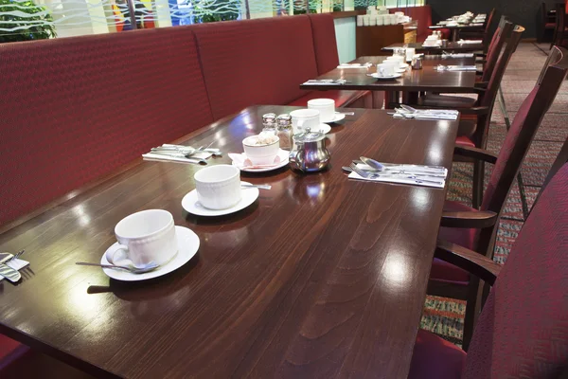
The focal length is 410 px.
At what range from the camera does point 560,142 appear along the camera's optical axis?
3.31 metres

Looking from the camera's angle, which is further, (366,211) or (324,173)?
(324,173)

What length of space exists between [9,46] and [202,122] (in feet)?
3.51

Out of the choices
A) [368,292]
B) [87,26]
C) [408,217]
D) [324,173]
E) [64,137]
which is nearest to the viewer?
[368,292]

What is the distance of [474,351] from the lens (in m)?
0.56

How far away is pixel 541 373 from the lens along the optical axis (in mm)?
335

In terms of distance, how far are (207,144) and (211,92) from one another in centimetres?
122

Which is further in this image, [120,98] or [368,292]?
[120,98]

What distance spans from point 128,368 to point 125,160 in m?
1.47

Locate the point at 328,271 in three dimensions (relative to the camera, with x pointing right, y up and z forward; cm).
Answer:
(7, -13, 64)

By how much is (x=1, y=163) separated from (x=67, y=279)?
0.89 meters

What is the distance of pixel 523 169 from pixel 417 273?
8.75 ft

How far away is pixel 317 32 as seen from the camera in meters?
4.06

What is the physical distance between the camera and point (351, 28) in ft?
19.6

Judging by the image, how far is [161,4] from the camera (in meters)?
2.43

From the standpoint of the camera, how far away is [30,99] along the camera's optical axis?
1432mm

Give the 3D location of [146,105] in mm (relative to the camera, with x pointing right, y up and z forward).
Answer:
(-661, 402, 1944)

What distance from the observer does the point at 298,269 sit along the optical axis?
0.65 m

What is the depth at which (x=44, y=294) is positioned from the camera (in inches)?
25.6

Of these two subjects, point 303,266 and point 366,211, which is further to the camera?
point 366,211

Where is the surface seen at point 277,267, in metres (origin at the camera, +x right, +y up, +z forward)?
(-0.01, -0.13, 0.66)

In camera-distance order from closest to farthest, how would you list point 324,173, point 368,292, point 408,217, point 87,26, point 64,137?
point 368,292 < point 408,217 < point 324,173 < point 64,137 < point 87,26

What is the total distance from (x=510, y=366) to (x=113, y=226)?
0.74 metres
